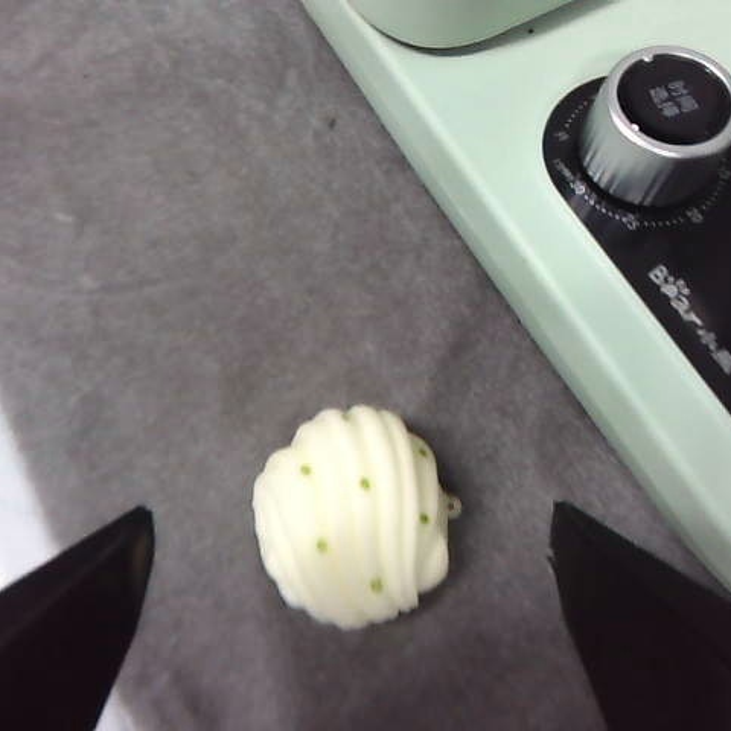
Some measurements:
What is the distance that the fingertips are from the cream-white ridged oval bun? Round it. Spell it out.
four centimetres
